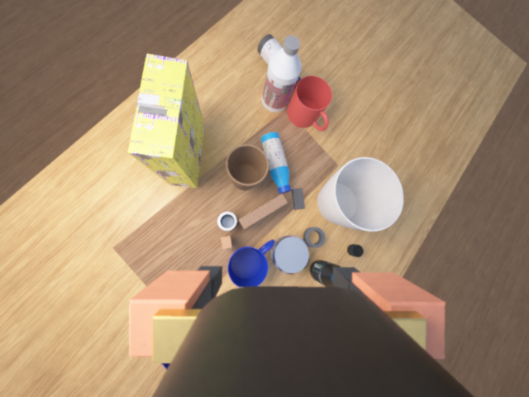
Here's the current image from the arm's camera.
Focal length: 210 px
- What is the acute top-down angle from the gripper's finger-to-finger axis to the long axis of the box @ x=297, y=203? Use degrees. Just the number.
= 83
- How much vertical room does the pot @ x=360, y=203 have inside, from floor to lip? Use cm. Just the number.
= 12.8
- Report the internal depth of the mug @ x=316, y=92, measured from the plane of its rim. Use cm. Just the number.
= 7.9
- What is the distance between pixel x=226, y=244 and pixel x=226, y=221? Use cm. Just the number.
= 7.8
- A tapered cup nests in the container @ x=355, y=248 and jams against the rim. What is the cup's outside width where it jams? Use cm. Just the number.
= 2.7
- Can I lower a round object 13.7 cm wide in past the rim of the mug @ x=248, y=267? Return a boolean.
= False
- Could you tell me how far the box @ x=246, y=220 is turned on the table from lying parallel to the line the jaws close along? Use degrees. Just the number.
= 32
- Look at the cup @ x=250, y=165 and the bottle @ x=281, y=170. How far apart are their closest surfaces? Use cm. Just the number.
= 2.1
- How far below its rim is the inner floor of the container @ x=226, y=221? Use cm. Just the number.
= 5.3
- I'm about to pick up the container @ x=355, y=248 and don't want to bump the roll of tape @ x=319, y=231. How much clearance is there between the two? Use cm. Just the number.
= 6.8
